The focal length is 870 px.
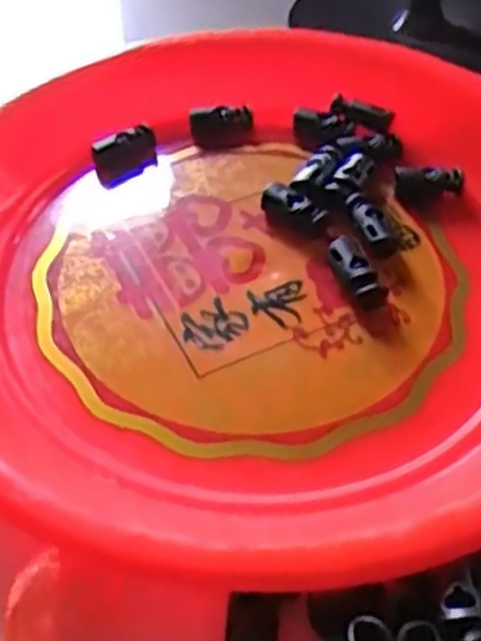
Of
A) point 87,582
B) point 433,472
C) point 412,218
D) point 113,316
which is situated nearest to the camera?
point 87,582

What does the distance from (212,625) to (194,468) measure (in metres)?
0.053

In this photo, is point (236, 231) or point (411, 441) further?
point (236, 231)

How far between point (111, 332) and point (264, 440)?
2.74 inches

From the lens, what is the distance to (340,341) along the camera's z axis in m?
0.304

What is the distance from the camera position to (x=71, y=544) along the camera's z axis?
23.0 cm

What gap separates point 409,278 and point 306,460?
88 millimetres

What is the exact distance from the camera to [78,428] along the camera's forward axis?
0.279 m

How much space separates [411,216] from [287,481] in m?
0.128

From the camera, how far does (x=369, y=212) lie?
0.331 m

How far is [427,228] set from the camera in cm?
34.2

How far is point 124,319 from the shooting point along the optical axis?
0.312 m

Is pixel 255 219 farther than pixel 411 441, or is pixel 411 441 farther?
pixel 255 219

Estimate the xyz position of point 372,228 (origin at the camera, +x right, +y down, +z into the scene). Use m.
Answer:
(0.049, -0.034, 0.327)

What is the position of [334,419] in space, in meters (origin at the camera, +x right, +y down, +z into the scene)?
(0.031, 0.033, 0.284)

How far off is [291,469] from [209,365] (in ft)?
0.161

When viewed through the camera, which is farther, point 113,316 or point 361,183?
point 361,183

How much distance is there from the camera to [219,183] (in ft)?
1.180

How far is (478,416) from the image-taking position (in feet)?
0.930

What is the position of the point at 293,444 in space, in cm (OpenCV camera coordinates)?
(1.7, 4.0, 27.8)

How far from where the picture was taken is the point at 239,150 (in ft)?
1.237

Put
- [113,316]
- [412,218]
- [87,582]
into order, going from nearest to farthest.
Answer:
1. [87,582]
2. [113,316]
3. [412,218]

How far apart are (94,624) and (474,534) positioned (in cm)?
10.4
